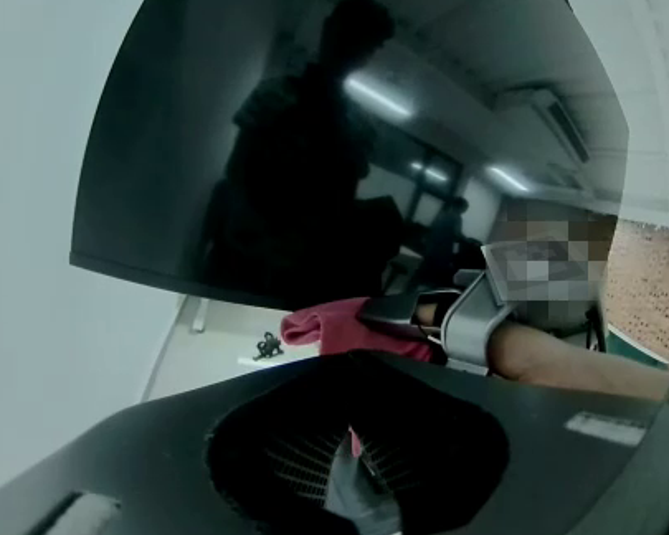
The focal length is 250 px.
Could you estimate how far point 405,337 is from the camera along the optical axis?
0.20 metres

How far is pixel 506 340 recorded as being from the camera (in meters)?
0.13

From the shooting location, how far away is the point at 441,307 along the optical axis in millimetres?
183

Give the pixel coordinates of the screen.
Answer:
(349, 91)

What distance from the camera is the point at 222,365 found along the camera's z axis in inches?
58.14

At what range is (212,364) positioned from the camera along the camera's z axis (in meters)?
1.45

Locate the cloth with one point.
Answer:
(336,327)

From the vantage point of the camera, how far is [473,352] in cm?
13.5

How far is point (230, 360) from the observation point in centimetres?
153.7
